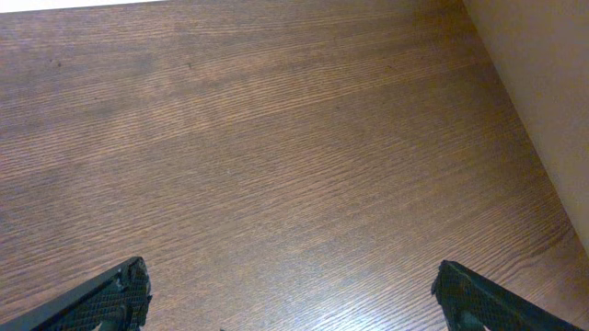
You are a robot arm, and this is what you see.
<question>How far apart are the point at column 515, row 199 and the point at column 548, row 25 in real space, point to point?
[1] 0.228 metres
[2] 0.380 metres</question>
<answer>1</answer>
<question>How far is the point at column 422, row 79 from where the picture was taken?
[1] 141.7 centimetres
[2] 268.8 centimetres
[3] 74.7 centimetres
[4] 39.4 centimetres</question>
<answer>4</answer>
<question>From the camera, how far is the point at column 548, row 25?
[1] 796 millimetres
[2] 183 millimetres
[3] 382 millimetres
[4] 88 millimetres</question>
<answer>3</answer>
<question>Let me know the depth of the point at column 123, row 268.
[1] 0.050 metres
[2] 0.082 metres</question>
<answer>2</answer>
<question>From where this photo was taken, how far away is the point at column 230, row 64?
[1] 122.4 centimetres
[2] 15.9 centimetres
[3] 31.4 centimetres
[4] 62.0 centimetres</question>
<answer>3</answer>
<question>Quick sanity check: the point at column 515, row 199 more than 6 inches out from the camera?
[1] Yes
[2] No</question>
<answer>1</answer>
